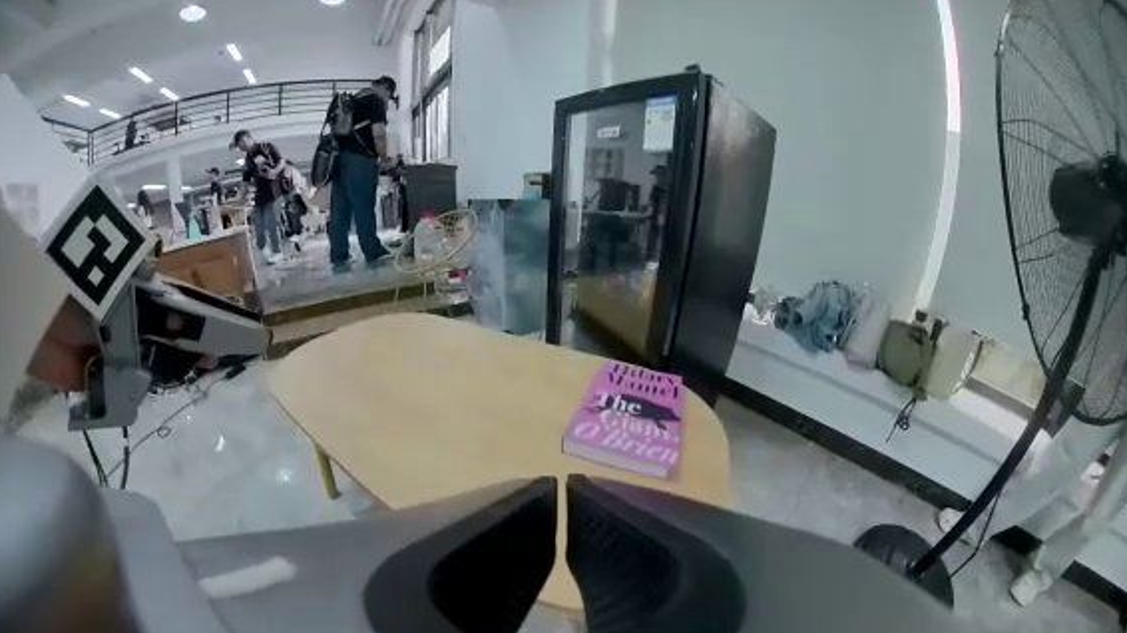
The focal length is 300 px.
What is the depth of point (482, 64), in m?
2.272
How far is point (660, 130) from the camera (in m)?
0.503
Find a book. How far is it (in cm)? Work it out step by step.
Location: (626, 417)
Endpoints: (581, 404), (681, 431)
Apparent span = √((681 - 581)² + (431 - 404)²) = 104 px
Real span ≈ 16.3 cm
Depth = focal length · real span / apparent span = 300 · 16.3 / 104 = 47.0 cm
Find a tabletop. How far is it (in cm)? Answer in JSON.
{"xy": [423, 387], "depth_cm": 55.7}
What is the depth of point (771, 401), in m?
1.137
